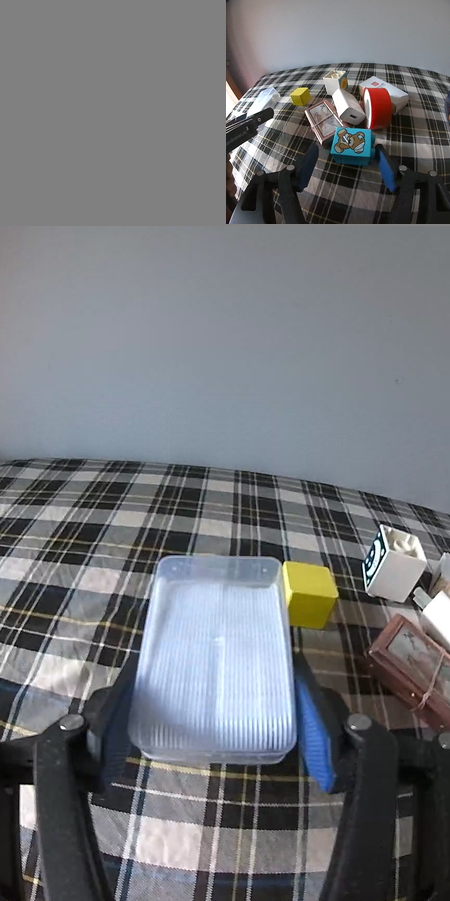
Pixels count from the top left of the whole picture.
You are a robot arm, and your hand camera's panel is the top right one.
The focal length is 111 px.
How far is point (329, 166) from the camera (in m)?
0.12
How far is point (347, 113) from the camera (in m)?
0.13
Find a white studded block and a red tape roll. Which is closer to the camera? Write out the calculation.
White studded block: at (334, 82), depth ≈ 17.6 cm
Red tape roll: at (378, 108), depth ≈ 10.9 cm
Comparison: 10.9 < 17.6
Answer: red tape roll
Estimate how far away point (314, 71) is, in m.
0.30
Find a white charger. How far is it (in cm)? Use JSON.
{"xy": [348, 108], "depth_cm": 12.8}
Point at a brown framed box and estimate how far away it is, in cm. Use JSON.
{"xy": [325, 119], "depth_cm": 14.8}
